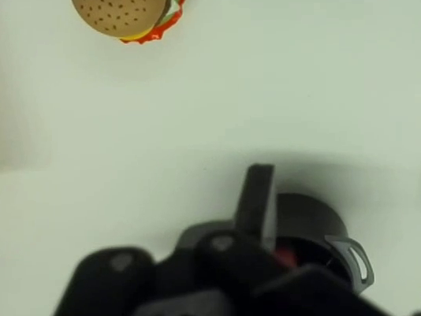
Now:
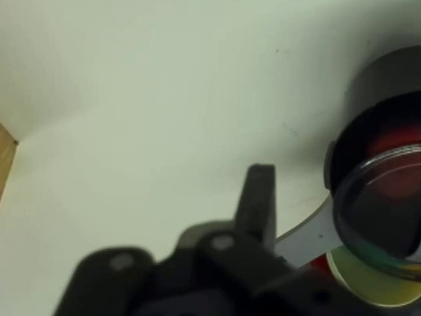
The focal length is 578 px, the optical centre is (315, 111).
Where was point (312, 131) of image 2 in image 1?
hidden
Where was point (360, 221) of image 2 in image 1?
hidden
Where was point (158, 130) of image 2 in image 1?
[95, 198]
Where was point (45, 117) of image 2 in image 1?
[6, 165]
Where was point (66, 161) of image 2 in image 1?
[9, 201]
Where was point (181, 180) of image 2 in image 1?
[99, 236]
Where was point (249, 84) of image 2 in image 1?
[176, 185]
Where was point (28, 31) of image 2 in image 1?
[21, 104]
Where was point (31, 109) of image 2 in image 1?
out of view
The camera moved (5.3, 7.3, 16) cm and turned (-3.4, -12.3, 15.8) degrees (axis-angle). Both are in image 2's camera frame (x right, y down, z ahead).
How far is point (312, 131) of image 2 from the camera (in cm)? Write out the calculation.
Match in image 1: hidden, so can't triangulate
Depth by eye ≈ 42.1 cm
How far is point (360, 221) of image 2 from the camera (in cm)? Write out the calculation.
Match in image 1: hidden, so can't triangulate
Depth by eye ≈ 33.4 cm
